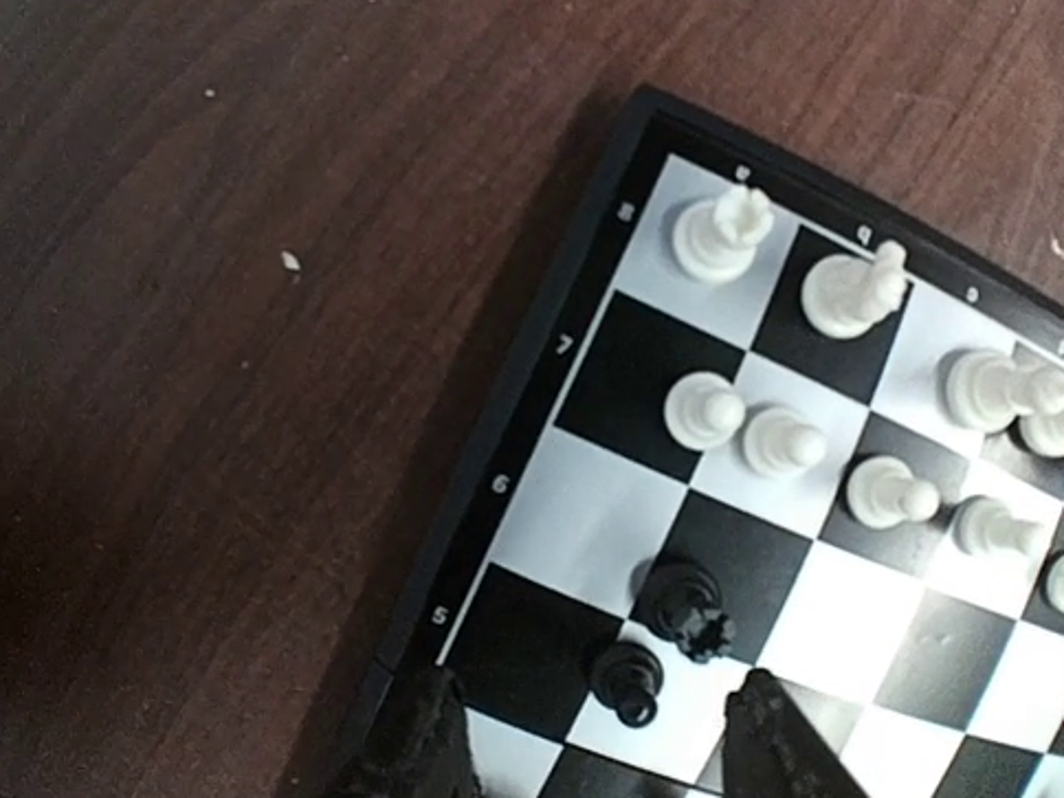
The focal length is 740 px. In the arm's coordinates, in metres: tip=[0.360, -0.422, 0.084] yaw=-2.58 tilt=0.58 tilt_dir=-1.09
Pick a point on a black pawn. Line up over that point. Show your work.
Black pawn: pixel (625, 673)
Spot straight below the gripper: (582, 612)
Gap right in the picture ≈ 0.009 m
Gap up in the picture ≈ -0.013 m
Picture right, in the arm's axes = (cos(yaw), sin(yaw)) = (cos(-2.58), sin(-2.58)) = (-0.846, -0.533)
Picture up, in the arm's axes = (-sin(yaw), cos(yaw)) = (0.533, -0.846)
Move = gap right × picture right + gap up × picture up = 0.009 × (-0.846, -0.533) + (-0.013) × (0.533, -0.846) = (-0.015, 0.006) m
New position = tip + move = (0.360, -0.422) + (-0.015, 0.006) = (0.345, -0.416) m
Length of the move = √((-0.015)² + 0.006²) = 0.016 m
Lined up already (within 0.02 m)? 0.016 < 0.02, so yes
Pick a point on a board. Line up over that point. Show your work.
Board: pixel (972, 704)
Spot straight below the gripper: (582, 612)
Gap right in the picture ≈ 0.097 m
Gap up in the picture ≈ -0.032 m
Picture right, in the arm's axes = (cos(yaw), sin(yaw)) = (cos(-2.58), sin(-2.58)) = (-0.846, -0.533)
Picture up, in the arm's axes = (-sin(yaw), cos(yaw)) = (0.533, -0.846)
Move = gap right × picture right + gap up × picture up = 0.097 × (-0.846, -0.533) + (-0.032) × (0.533, -0.846) = (-0.099, -0.025) m
New position = tip + move = (0.360, -0.422) + (-0.099, -0.025) = (0.261, -0.447) m
Length of the move = √((-0.099)² + (-0.025)²) = 0.102 m
Lined up already (within 0.02 m)? 0.102 ≥ 0.02, so no
